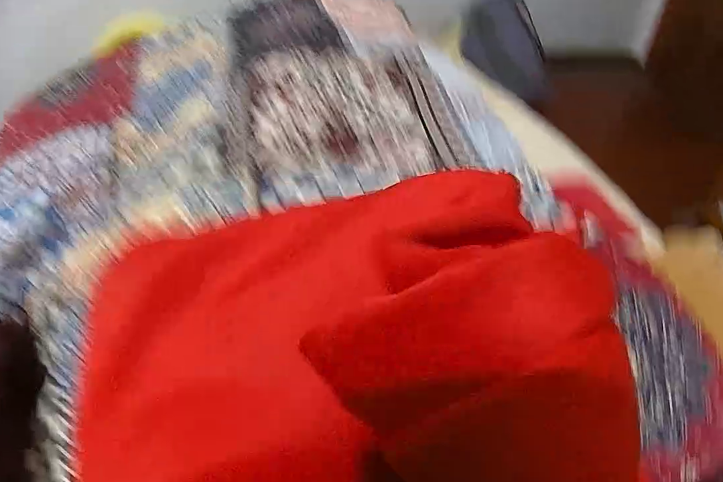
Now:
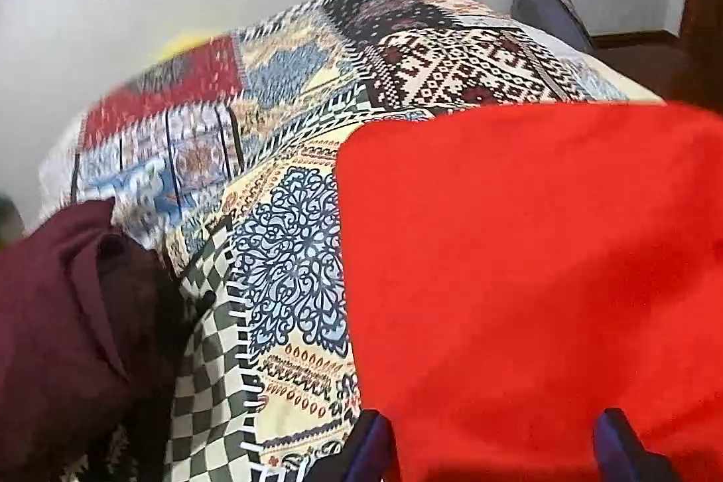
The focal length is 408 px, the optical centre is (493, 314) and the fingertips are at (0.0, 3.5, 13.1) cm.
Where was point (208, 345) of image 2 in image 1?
[40, 426]
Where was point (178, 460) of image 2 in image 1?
out of view
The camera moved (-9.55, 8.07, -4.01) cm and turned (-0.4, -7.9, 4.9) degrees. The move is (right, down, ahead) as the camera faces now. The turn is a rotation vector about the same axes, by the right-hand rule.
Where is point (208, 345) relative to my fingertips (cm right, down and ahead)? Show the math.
In image 1: (40, 426)
Lens distortion: too large to triangulate
Depth ~ 21.3 cm
Right of the camera ~ -18.1 cm
Down from the camera ~ 2.0 cm
Offset = (right, down, depth) - fingertips = (-18.1, 2.0, 21.3) - (0.0, 3.5, 13.1) = (-18.1, -1.5, 8.2) cm
Between the fingers? no
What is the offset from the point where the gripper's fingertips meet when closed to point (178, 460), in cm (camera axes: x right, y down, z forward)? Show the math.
In image 1: out of view, so can't triangulate
Depth ~ 17.7 cm
Right of the camera ~ -18.8 cm
Down from the camera ~ 8.7 cm
Offset = (right, down, depth) - fingertips = (-18.8, 8.7, 17.7) - (0.0, 3.5, 13.1) = (-18.8, 5.2, 4.6) cm
Between the fingers? no
